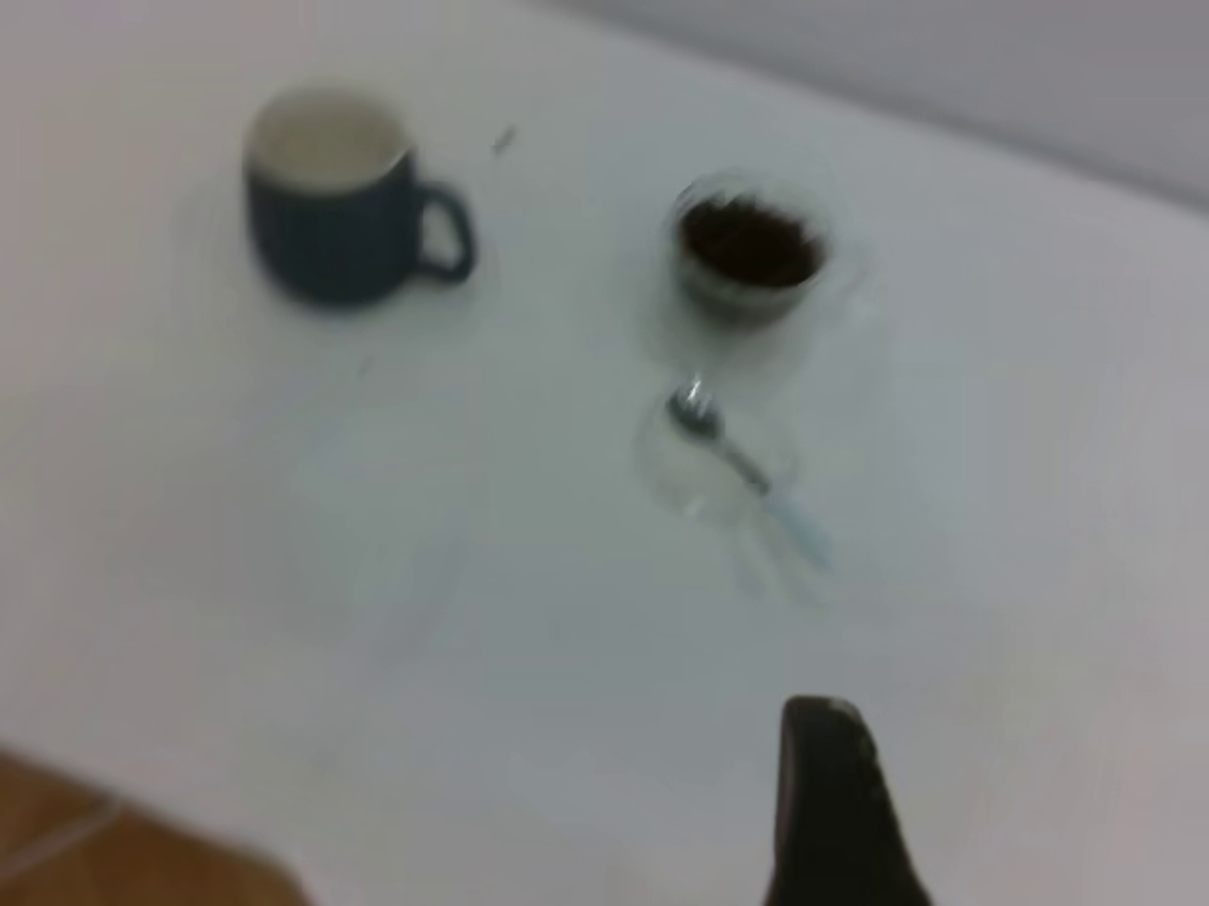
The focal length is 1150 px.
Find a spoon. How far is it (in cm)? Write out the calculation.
Position in the image: (694, 410)
Edges: (677, 389), (827, 571)
Size in pixels = √((827 - 677)² + (571 - 389)²) = 236 px
True size ≈ 12.4 cm
Distance from the camera = focal length · true size / size in pixels = 1150 · 12.4 / 236 = 60.4 cm
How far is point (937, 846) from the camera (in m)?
0.487
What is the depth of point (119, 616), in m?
0.506
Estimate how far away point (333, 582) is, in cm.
52.5
